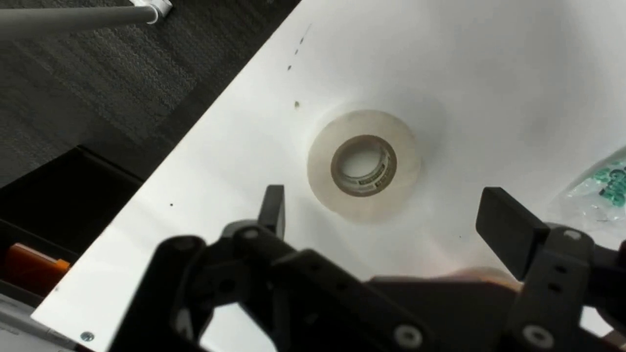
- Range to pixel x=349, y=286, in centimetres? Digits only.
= 8.4
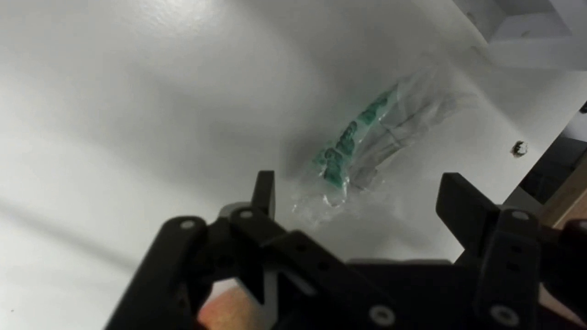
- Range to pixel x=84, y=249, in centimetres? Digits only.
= 16.2
